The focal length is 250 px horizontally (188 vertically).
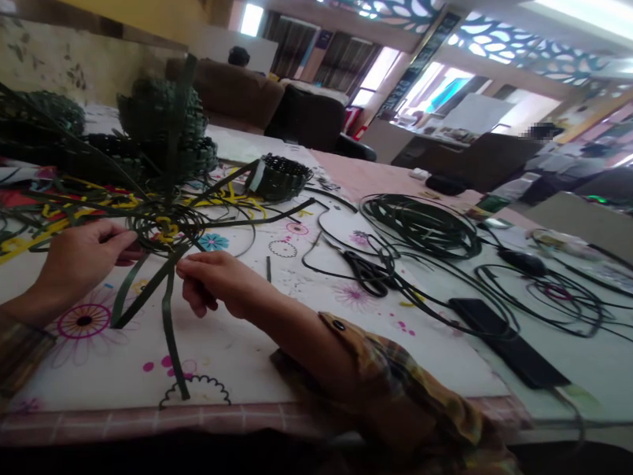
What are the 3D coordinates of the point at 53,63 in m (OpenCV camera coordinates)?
(-0.732, -0.667, 0.480)

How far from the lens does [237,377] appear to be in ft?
0.84

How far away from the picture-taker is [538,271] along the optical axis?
838 millimetres

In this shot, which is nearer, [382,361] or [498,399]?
[382,361]

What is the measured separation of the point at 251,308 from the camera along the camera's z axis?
23.2cm

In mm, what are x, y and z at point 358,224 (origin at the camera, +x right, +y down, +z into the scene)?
(94, -46, 684)

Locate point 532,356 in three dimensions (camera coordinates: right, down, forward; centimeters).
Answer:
(31.0, 23.9, 50.5)

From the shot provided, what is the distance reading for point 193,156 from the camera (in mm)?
486

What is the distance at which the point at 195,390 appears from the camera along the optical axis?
0.744 feet

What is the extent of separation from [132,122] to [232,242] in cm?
36.7

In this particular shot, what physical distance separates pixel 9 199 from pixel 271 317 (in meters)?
0.50

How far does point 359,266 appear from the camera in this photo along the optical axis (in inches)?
19.93

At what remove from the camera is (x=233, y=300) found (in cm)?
22.9

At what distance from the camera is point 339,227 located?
628 millimetres

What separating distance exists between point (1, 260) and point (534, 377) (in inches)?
30.21

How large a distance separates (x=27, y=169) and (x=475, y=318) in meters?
0.87

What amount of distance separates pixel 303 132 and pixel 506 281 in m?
1.47

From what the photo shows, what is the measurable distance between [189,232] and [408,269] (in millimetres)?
460

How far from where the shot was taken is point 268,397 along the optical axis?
0.844 ft
